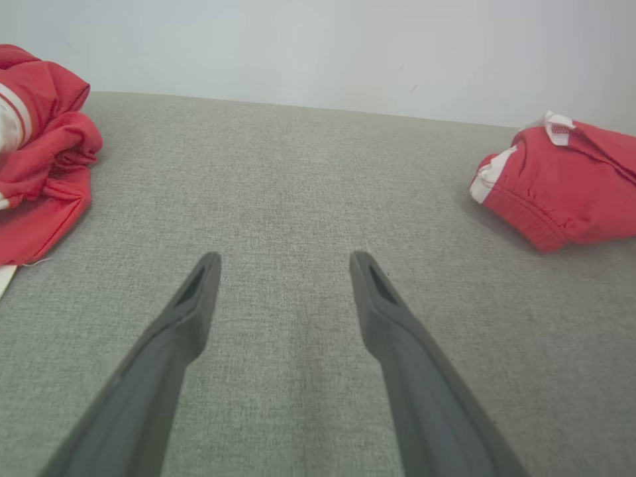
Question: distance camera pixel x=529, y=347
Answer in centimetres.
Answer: Pixel x=529, y=347 sits 18.1 cm from the camera.

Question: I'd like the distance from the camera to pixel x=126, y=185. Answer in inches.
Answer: Pixel x=126, y=185 lies at roughly 8.6 in from the camera.

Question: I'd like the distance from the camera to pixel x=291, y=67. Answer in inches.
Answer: Pixel x=291, y=67 sits 22.0 in from the camera.

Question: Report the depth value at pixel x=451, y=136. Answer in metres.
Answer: In this image, the depth of pixel x=451, y=136 is roughly 0.378 m.

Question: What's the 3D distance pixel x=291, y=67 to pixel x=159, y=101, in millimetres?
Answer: Measured point to point, pixel x=291, y=67 and pixel x=159, y=101 are 277 mm apart.

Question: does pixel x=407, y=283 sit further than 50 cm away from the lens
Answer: No

